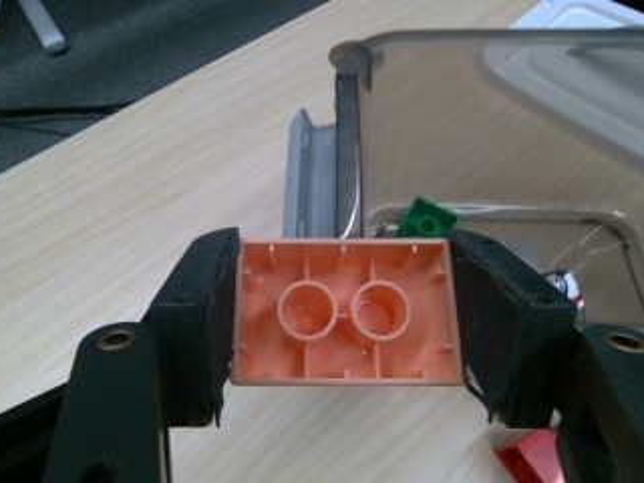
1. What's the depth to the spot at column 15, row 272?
about 29.8cm
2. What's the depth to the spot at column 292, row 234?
about 18.3cm
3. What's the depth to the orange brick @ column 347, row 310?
about 9.6cm
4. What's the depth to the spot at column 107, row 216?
about 32.3cm
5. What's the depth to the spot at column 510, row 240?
about 31.0cm
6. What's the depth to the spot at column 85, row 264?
about 30.2cm
